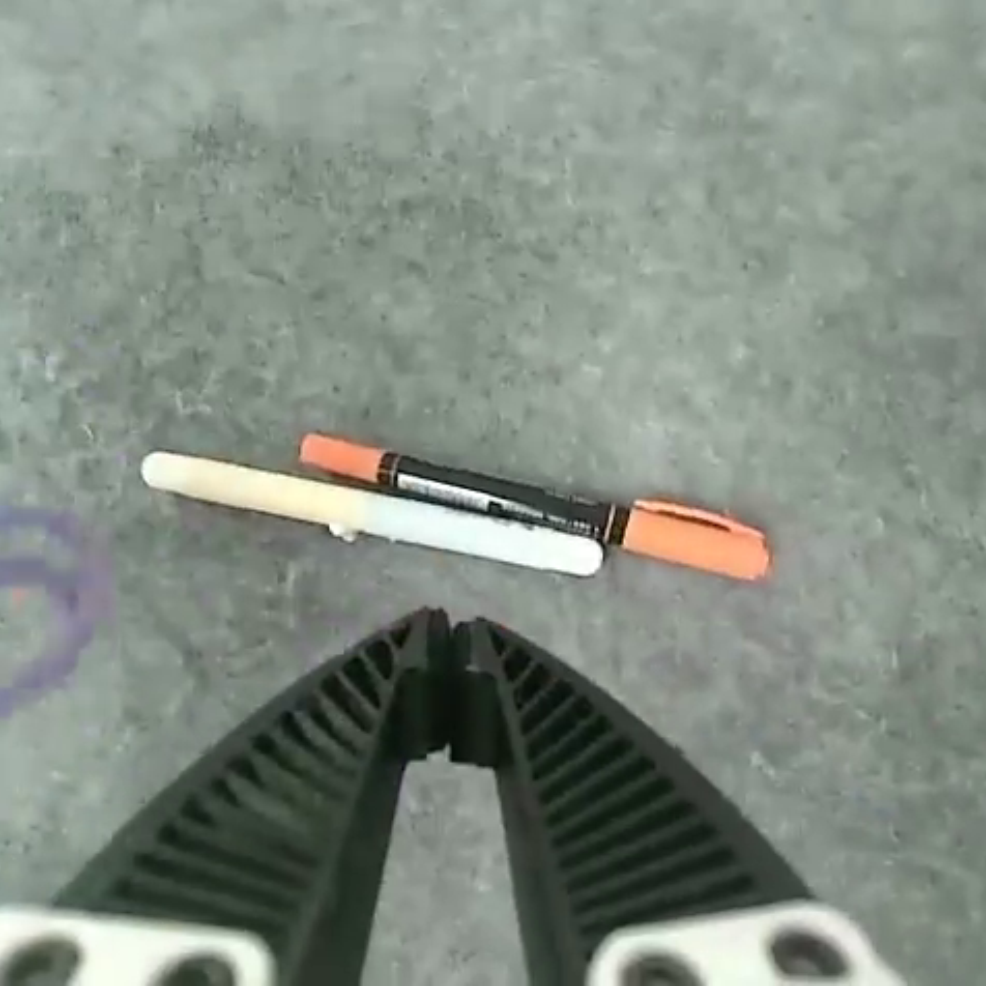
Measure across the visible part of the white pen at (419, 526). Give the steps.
Physical size ~ 14.4 cm
Opposite edges: (141, 471), (600, 563)
Size in pixels = sqrt((600 - 141)**2 + (563 - 471)**2) = 468 px
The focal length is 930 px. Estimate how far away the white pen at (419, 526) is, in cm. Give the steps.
Depth = focal length * physical size / size in pixels = 930 * 14.4 / 468 = 28.6 cm
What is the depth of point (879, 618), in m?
0.266
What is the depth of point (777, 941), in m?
0.075
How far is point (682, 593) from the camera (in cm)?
27.4
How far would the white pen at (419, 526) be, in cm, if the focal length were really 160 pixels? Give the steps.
Depth = focal length * physical size / size in pixels = 160 * 14.4 / 468 = 4.9 cm
